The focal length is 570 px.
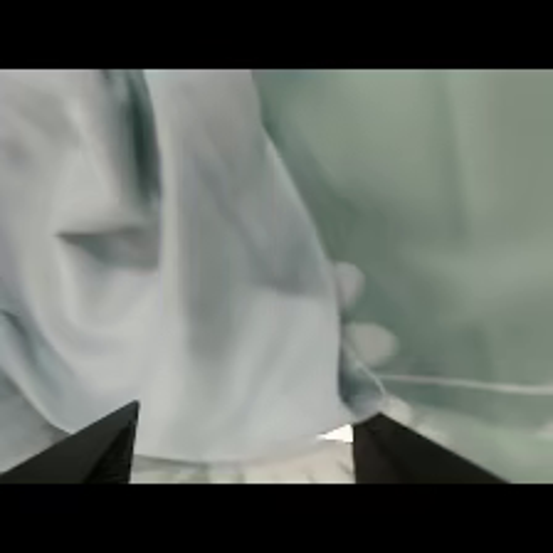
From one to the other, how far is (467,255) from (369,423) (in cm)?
6.5

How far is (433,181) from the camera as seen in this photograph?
0.130 meters

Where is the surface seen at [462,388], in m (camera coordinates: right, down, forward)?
(0.058, 0.021, 0.148)

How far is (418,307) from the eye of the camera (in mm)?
146

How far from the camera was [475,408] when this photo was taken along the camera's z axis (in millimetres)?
148

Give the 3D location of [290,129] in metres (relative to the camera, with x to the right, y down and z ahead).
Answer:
(0.013, -0.046, 0.146)

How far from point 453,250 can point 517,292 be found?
0.67 inches

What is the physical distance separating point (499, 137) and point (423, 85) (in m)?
0.020

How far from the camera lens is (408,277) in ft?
0.473

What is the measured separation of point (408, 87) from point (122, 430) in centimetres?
12.2

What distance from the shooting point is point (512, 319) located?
133 millimetres

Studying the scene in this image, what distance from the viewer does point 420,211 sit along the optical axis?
0.135m

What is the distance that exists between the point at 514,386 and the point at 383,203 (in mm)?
55

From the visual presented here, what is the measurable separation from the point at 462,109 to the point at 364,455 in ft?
0.346

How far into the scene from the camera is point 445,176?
0.128m

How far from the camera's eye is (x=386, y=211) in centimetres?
14.0

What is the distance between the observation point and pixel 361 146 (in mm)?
137

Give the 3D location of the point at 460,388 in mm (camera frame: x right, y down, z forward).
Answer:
(58, 21, 149)
